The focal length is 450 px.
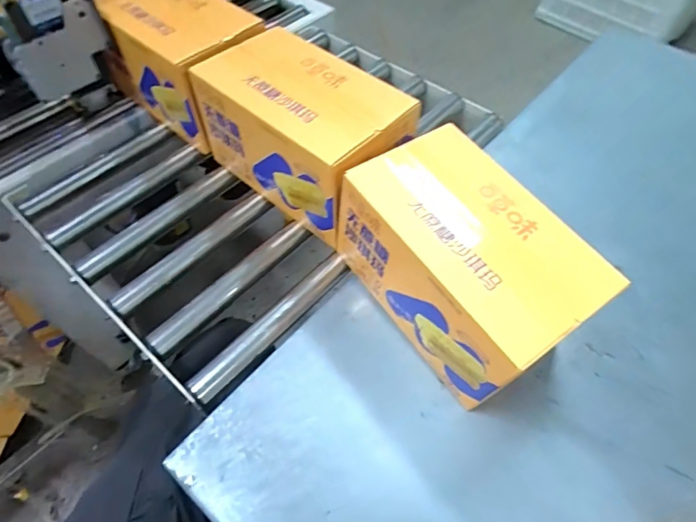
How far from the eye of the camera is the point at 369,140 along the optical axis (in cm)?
43.5

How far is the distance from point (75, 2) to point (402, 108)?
39.5cm

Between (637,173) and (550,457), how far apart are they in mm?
405

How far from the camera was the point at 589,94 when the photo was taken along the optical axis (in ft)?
2.153

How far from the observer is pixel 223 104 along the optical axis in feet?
1.532

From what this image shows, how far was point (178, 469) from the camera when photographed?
1.296 ft

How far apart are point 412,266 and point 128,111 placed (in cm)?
50.6

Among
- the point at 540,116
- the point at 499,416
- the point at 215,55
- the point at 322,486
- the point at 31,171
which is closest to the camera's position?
the point at 322,486

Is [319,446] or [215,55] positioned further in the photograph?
[215,55]

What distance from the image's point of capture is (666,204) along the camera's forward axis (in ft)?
1.863

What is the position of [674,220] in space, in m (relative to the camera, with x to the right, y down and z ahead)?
(0.407, -0.051, 0.554)

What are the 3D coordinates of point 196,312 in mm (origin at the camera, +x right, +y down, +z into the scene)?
(-162, 55, 476)

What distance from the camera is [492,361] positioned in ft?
1.138

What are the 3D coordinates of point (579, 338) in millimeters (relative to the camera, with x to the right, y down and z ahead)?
(244, 81, 471)

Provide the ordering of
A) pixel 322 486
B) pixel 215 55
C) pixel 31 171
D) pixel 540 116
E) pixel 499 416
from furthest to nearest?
pixel 540 116 → pixel 31 171 → pixel 215 55 → pixel 499 416 → pixel 322 486

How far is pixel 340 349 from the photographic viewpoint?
0.463 meters

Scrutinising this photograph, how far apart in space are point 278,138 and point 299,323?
19.3 centimetres

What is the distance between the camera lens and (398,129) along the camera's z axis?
1.494ft

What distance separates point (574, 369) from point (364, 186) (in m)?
0.285

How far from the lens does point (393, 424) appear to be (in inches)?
16.49

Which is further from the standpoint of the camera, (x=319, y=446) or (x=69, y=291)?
(x=69, y=291)

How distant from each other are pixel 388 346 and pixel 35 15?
1.710 feet

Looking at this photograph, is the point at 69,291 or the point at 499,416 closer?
the point at 499,416
